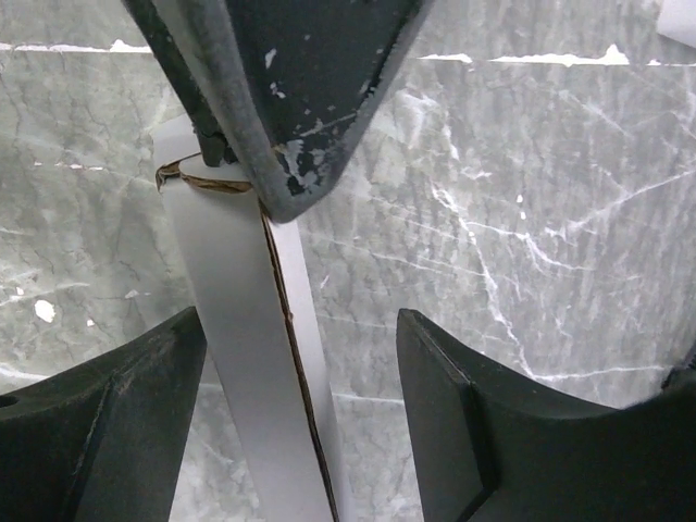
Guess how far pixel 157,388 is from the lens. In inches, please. It's about 4.0 in away.
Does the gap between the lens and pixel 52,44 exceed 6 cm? yes
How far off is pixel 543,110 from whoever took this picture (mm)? 246 mm.
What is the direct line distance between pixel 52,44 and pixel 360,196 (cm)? About 12.4 cm apart.
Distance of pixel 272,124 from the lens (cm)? Roughly 6.1 cm from the viewpoint.
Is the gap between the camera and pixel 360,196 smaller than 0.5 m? yes
